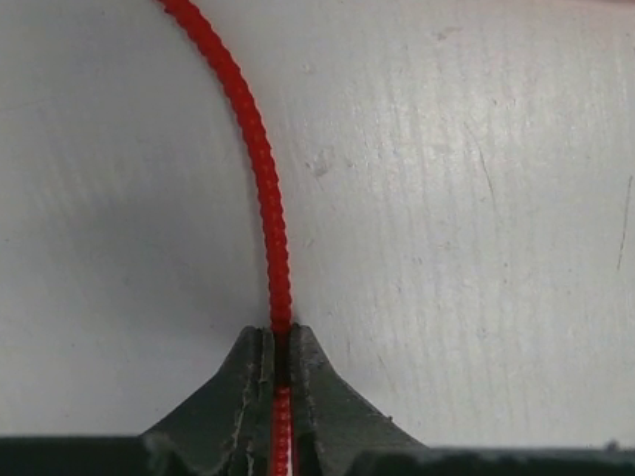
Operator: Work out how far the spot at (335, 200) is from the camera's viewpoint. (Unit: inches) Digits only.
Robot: 5.6
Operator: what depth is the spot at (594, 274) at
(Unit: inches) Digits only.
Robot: 6.0
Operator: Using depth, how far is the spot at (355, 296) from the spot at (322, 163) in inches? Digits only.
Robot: 1.4
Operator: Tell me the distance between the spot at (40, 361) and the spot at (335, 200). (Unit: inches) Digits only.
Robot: 3.5
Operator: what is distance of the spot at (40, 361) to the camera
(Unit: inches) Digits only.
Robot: 5.8
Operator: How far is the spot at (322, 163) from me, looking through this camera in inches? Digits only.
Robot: 5.5
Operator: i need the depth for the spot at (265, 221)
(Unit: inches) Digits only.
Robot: 5.6
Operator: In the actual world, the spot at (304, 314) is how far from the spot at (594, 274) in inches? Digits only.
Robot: 2.9
